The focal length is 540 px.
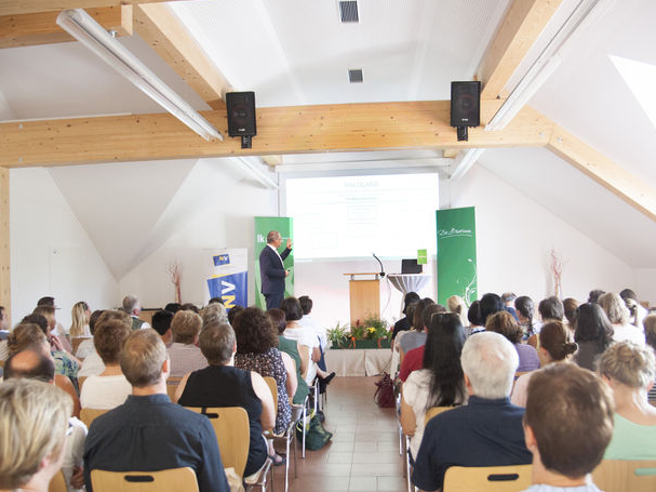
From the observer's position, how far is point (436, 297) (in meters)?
9.69

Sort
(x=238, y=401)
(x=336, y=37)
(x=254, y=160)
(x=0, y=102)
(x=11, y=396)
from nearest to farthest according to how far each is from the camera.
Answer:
(x=11, y=396), (x=238, y=401), (x=336, y=37), (x=0, y=102), (x=254, y=160)

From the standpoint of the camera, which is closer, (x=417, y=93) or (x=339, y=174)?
(x=417, y=93)

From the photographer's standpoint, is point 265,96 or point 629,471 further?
point 265,96

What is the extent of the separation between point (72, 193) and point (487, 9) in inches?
251

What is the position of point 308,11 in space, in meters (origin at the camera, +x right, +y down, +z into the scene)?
(-0.17, -2.05, 4.72)

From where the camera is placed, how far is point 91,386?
101 inches

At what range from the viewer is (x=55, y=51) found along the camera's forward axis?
5.63 metres

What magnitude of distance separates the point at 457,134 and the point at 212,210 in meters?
5.75

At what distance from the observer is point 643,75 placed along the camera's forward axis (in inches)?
175

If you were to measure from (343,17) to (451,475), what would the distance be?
424 centimetres

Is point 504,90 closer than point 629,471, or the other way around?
point 629,471

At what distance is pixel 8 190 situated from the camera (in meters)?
6.32

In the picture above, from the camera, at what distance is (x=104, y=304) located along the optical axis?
9.48 meters

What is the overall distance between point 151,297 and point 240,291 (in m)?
1.90

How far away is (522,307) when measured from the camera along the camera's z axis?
4.56 meters

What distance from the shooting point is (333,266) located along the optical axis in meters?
10.1

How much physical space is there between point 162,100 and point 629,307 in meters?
4.45

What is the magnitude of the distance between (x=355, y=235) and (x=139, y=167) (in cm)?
369

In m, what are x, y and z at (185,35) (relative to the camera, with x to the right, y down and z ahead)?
(-1.22, -1.81, 4.65)

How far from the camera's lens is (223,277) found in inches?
373

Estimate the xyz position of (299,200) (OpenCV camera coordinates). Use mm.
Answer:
(-499, -813, 9665)

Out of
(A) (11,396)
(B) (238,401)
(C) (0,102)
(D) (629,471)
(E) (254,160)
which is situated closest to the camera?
(A) (11,396)
